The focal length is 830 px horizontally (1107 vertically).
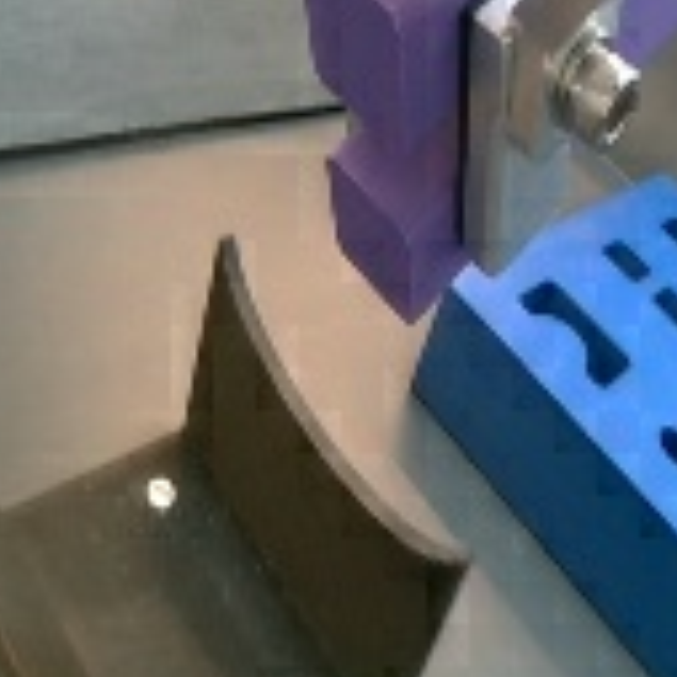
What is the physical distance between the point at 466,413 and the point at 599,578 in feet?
0.26

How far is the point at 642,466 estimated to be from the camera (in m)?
0.33

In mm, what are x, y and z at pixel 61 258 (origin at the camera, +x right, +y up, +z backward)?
(-120, 26, -375)

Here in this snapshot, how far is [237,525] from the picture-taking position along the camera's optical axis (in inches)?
12.04

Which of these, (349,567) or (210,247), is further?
(210,247)

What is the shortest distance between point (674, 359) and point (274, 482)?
205mm

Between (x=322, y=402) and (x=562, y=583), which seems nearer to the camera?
(x=562, y=583)

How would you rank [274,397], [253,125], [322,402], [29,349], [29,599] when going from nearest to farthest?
[29,599] → [274,397] → [29,349] → [322,402] → [253,125]

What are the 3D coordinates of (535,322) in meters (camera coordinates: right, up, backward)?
(0.088, 0.005, -0.364)

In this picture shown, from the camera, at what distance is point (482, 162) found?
0.14m

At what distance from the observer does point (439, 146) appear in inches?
5.62

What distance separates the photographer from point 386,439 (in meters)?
0.37

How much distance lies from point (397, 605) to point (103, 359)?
6.13 inches

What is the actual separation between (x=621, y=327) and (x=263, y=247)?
178mm

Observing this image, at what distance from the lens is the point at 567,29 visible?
0.11 meters

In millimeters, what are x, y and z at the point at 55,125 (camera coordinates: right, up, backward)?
(-136, 78, -414)

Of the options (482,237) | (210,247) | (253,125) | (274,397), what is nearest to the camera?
(482,237)

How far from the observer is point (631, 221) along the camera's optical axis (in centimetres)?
45.8

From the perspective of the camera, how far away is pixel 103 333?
1.168 feet

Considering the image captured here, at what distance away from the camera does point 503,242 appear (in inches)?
5.67

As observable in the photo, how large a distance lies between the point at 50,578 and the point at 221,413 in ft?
0.23

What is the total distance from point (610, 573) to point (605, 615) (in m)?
0.02

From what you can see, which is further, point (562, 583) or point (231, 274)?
point (562, 583)
